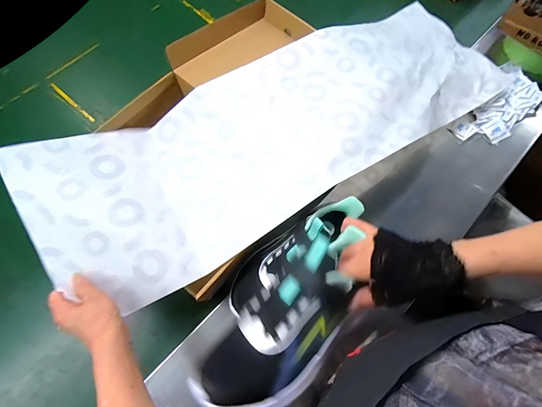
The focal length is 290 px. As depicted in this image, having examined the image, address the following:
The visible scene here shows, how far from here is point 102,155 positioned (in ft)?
1.571

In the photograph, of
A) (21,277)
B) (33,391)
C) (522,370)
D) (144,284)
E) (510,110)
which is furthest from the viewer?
(510,110)

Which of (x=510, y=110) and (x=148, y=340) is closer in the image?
(x=148, y=340)

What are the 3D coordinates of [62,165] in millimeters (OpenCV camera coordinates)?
(-306, -55, 443)

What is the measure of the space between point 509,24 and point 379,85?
371 millimetres

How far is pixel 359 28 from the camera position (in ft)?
1.990

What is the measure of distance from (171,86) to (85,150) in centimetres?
18.7

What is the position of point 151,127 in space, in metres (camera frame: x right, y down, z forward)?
(-0.211, -0.134, 0.531)

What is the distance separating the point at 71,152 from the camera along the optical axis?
45.9 cm

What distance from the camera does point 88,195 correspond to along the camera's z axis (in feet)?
1.405

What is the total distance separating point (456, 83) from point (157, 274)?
66.1 centimetres

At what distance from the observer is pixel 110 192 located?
0.443m

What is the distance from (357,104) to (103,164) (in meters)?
0.428

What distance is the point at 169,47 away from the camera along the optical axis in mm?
506

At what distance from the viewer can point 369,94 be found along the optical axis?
1.700 ft

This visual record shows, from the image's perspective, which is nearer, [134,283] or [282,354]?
[282,354]

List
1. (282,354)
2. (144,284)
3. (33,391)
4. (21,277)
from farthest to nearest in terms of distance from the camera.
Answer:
(21,277) > (33,391) > (144,284) > (282,354)

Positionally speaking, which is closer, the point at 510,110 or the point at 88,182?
the point at 88,182

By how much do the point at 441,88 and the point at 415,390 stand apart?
1.889ft

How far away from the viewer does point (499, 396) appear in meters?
0.171

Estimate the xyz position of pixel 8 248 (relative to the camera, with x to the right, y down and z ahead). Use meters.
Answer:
(-0.479, 0.082, 0.555)

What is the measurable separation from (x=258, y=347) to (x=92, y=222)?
28.7 centimetres

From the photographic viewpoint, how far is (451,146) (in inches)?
24.43
